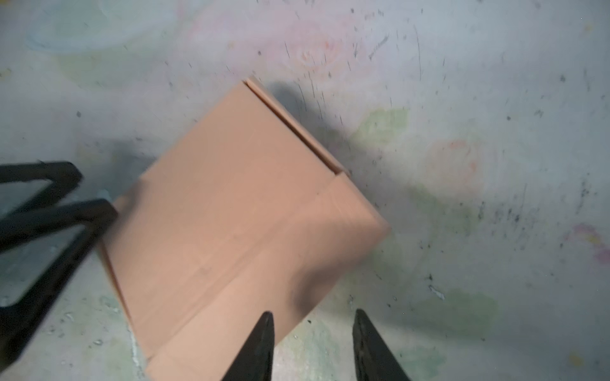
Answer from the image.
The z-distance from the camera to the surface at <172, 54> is 22.7 cm.
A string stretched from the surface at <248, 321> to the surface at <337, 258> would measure 5.9 cm.
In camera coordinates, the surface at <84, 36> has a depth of 25.2 cm.
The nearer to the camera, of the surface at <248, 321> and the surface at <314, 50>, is the surface at <248, 321>.
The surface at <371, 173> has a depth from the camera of 17.2 cm.
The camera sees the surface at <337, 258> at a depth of 11.6 cm.
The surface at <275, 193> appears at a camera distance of 12.8 cm.
